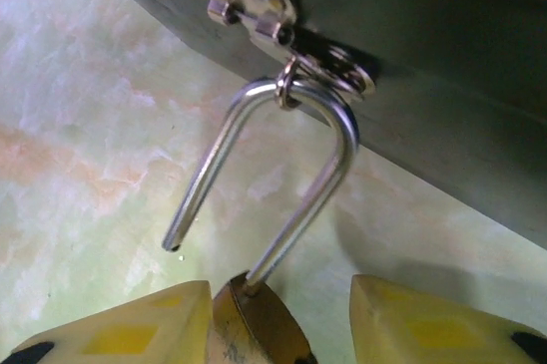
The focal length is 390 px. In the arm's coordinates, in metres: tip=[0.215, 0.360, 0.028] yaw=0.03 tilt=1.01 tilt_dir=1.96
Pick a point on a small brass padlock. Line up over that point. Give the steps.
Small brass padlock: pixel (258, 344)
Spot straight below the gripper: (280, 297)
Error right in the image ≈ -0.001 m
Error up in the image ≈ -0.010 m
Image right, in the arm's axes = (cos(yaw), sin(yaw)) = (cos(0.03), sin(0.03)) = (1.000, 0.030)
Image up, in the arm's axes = (-sin(yaw), cos(yaw)) = (-0.030, 1.000)
Move = error right · image right + error up · image up = -0.001 · (1.000, 0.030) + (-0.010) · (-0.030, 1.000) = (-0.001, -0.010) m
New position = tip + move = (0.215, 0.360) + (-0.001, -0.010) = (0.214, 0.350) m
Distance to move = √((-0.001)² + (-0.010)²) = 0.010 m
Lined up already (within 0.02 m)? 0.010 < 0.02, so yes
